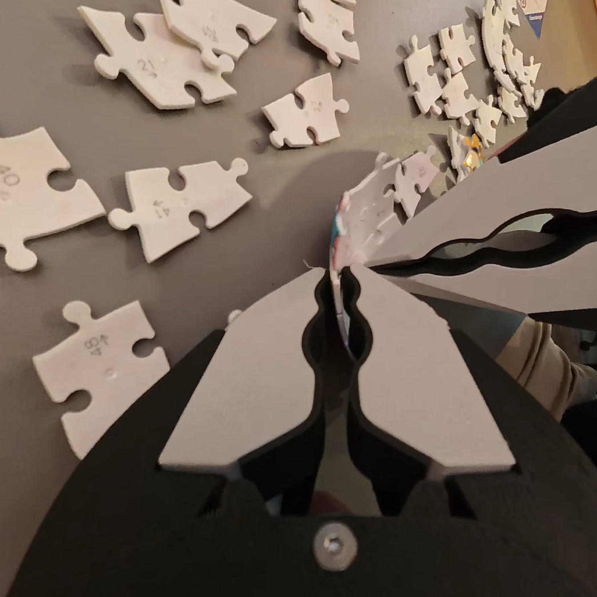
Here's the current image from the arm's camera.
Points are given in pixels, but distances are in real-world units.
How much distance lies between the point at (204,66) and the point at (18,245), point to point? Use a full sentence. In the real scene, the point at (204,66) and the point at (18,245) are separated by 77 mm, point to point.
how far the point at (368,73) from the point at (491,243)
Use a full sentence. In the real scene, the point at (368,73) and the point at (491,243) are separated by 100 mm, point to point.
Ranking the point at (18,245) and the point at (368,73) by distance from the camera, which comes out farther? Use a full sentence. Ranking the point at (18,245) and the point at (368,73) by depth, the farther comes out as the point at (368,73).
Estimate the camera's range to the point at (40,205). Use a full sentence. Relative to the camera, the point at (40,205) sits at a depth of 95 mm.
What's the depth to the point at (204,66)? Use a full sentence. The z-distance from the camera to the point at (204,66) is 120 mm.
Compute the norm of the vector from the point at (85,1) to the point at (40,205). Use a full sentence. From the point at (85,1) to the point at (40,205) it is 58 mm.
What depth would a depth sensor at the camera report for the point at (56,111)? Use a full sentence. The distance from the camera to the point at (56,111) is 100 mm.
